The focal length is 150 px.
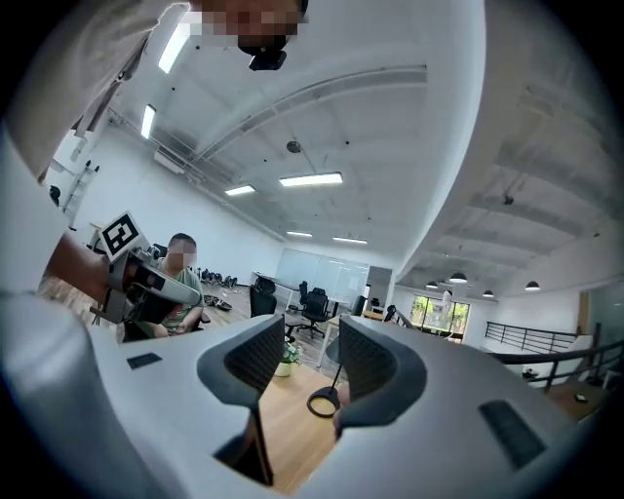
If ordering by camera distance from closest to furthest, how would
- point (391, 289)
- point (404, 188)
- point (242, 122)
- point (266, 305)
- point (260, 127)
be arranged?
point (266, 305)
point (242, 122)
point (260, 127)
point (404, 188)
point (391, 289)

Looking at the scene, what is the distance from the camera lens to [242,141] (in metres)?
2.68

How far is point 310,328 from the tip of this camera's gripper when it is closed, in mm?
3500

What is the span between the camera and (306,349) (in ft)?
7.66

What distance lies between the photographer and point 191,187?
11.774 ft

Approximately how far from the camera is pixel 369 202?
3.79 metres

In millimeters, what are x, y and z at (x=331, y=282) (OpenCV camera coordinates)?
(719, 1433, 5638)

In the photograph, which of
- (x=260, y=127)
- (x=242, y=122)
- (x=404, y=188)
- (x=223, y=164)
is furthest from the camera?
(x=223, y=164)

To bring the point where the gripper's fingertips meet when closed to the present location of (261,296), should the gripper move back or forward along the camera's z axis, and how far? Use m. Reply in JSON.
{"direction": "forward", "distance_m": 1.397}

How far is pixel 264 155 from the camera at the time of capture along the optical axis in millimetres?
3034

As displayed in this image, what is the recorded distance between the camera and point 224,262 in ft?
15.96

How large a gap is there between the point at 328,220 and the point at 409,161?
3778 millimetres

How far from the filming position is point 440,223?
1257mm

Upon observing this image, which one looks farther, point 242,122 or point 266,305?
point 242,122

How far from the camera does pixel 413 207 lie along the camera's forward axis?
3.25 metres

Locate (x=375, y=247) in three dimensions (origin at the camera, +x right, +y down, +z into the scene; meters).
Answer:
(2.390, 0.046, 5.376)

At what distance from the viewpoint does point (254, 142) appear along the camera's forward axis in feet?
8.79

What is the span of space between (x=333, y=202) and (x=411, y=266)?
110.89 inches

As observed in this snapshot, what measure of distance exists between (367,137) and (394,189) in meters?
1.44

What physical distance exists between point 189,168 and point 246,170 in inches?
64.17

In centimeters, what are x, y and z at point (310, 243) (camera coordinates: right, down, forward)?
(-14.2, -12.0, 641.4)

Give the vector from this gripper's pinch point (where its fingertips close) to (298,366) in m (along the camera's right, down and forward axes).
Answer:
(-0.082, 0.670, 0.617)

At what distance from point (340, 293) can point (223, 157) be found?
5902 millimetres

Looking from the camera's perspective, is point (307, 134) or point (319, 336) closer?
point (307, 134)

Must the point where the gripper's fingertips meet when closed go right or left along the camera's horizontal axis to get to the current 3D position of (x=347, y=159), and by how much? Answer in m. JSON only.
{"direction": "right", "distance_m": 0.682}

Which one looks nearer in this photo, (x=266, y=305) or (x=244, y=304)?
(x=266, y=305)

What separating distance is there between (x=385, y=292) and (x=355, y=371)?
5.78 m
